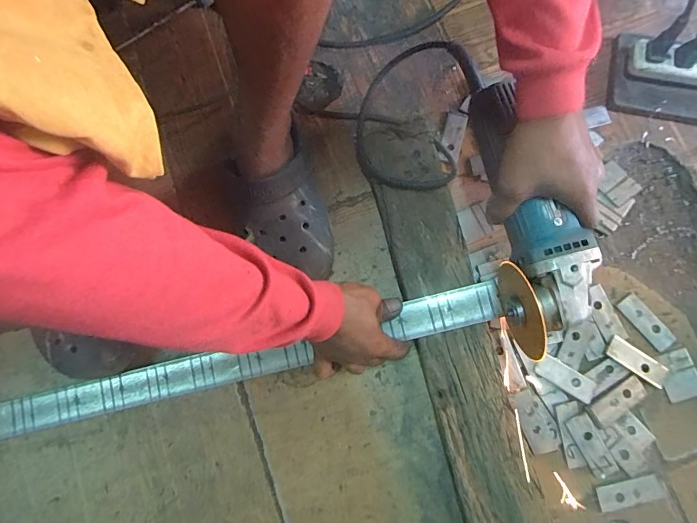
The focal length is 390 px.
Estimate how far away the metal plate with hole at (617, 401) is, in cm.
42.1
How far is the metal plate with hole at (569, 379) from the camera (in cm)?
42.4
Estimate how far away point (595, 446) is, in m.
0.409
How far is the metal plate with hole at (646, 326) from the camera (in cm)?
44.1
